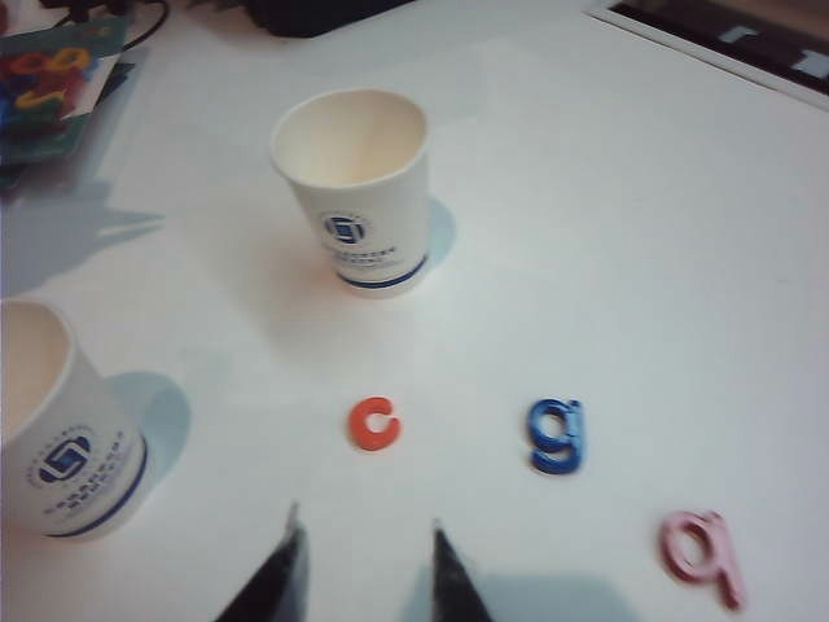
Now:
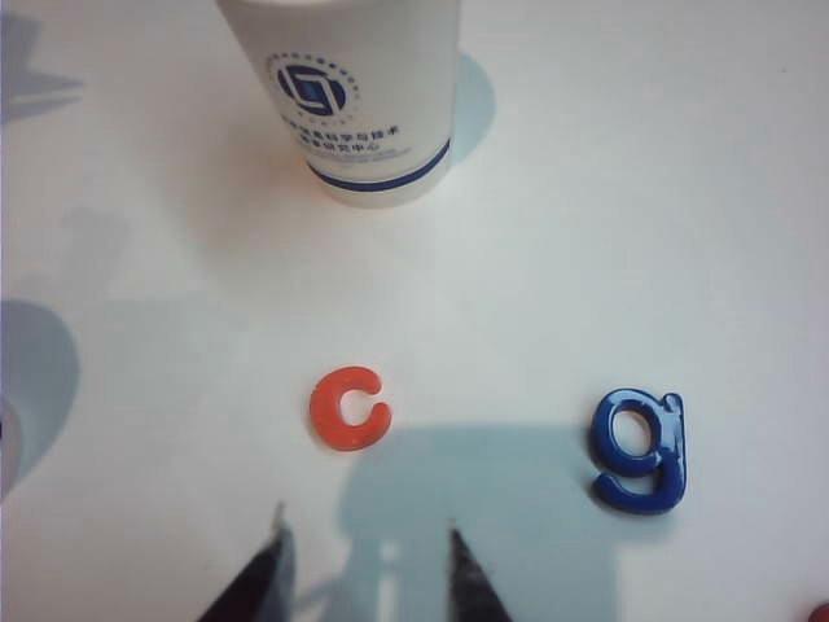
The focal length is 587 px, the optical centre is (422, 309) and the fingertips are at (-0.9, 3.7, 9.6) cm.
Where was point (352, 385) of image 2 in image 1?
[374, 410]
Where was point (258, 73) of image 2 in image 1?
[310, 221]
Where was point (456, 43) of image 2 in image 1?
[426, 192]
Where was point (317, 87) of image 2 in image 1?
[349, 228]
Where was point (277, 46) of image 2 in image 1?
[326, 207]
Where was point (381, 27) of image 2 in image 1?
[386, 195]
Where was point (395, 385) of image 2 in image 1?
[403, 407]
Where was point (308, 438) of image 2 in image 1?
[347, 445]
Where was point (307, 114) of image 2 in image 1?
[340, 243]
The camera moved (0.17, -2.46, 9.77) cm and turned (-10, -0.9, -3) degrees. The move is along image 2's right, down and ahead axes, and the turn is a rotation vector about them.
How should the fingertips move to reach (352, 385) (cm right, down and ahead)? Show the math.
In image 1: (374, 410)
Lens distortion: small
Corrected for the turn = (374, 410) rotated by (10, 0.9, 3) degrees = (381, 304)
Parallax in y = 304 - 385 = -81 px
Pixels from centre = 304 - 309 = -5 px
Depth = (focal length * move down - pixels from centre * move ahead) / parallax = (587 * (-2.46) - (-5) * 9.77) / (-81) = (-1444.02 - (-48.85)) / (-81) = -1395.17 / (-81) = 17.2 cm
Right of the camera = (x - centre x) * depth / focal length = (352 - 422) * 17.2 / 587 = -2.1 cm
Down from the camera = (y - centre y) * depth / focal length = (385 - 309) * 17.2 / 587 = 2.2 cm
From the fingertips = (right, down, depth) - fingertips = (-2.1, 2.2, 17.2) - (-0.9, 3.7, 9.6) = (-1.2, -1.5, 7.6) cm
Between the fingers? no
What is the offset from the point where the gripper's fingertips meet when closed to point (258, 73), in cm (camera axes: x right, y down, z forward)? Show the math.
In image 1: (310, 221)
Lens distortion: small
Corrected for the turn = (310, 221) rotated by (10, 0.9, 3) degrees = (323, 107)
Parallax in x = 323 - 258 = 65 px
Pixels from centre = 323 - 422 = -99 px
Depth = (focal length * move right - pixels from centre * move ahead) / parallax = (587 * 0.17 - (-99) * 9.77) / 65 = (99.79 - (-967.23)) / 65 = 1067.02 / 65 = 16.4 cm
Right of the camera = (x - centre x) * depth / focal length = (258 - 422) * 16.4 / 587 = -4.6 cm
Down from the camera = (y - centre y) * depth / focal length = (73 - 309) * 16.4 / 587 = -6.6 cm
From the fingertips = (right, down, depth) - fingertips = (-4.6, -6.6, 16.4) - (-0.9, 3.7, 9.6) = (-3.7, -10.3, 6.8) cm
Between the fingers? no
